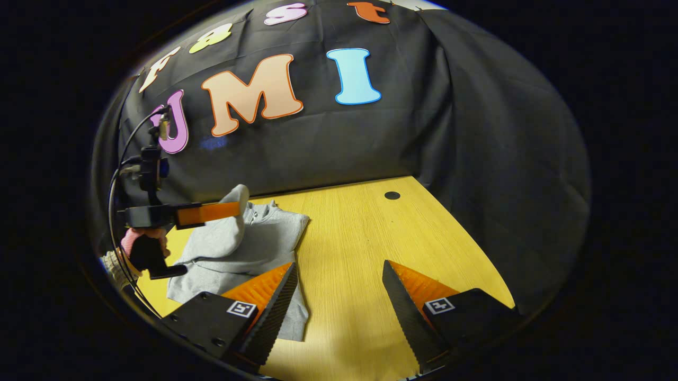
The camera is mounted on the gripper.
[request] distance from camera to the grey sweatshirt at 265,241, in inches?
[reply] 16.5 in
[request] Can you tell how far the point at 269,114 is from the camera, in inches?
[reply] 20.7 in
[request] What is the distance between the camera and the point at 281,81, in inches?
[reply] 18.1 in
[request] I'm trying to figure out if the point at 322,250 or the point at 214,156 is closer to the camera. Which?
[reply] The point at 322,250
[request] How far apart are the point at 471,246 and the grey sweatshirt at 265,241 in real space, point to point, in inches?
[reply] 21.2 in
